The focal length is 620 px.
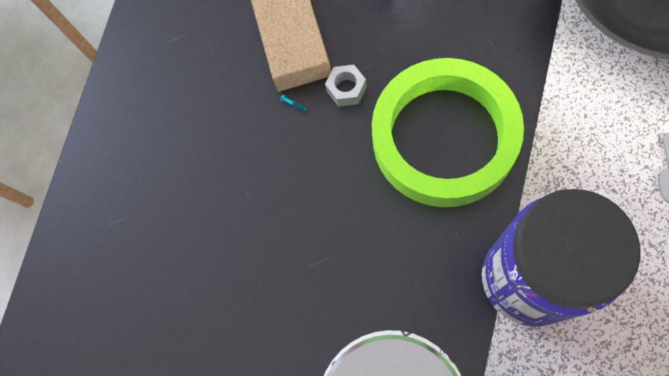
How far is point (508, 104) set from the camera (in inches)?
16.66

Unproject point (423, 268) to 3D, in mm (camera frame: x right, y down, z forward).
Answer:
(61, 55, 421)

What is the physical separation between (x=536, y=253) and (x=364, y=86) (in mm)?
202

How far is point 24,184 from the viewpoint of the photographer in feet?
4.864

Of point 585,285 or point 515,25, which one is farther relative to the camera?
point 515,25

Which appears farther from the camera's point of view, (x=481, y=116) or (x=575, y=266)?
(x=481, y=116)

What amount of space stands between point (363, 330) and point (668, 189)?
0.738 feet

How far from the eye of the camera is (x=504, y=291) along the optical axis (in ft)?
1.152

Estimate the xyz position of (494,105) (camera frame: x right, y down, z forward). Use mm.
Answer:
(111, -57, 431)

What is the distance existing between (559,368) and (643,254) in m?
0.094

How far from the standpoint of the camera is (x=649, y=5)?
0.454 meters

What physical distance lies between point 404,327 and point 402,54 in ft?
0.660

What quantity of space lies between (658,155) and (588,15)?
0.353ft

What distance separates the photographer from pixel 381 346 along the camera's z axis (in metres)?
0.265

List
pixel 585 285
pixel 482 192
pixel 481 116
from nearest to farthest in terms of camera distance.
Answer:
pixel 585 285 → pixel 482 192 → pixel 481 116

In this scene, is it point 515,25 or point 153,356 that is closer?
point 153,356

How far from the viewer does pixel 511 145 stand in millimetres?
415

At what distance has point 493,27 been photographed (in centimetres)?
46.7

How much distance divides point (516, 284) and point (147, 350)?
252mm

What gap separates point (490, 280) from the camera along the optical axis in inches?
14.84

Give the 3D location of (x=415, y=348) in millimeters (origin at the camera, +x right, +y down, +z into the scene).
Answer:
(34, 68, 263)

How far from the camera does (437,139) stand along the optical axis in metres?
0.446

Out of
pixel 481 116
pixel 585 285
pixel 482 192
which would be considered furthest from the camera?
pixel 481 116
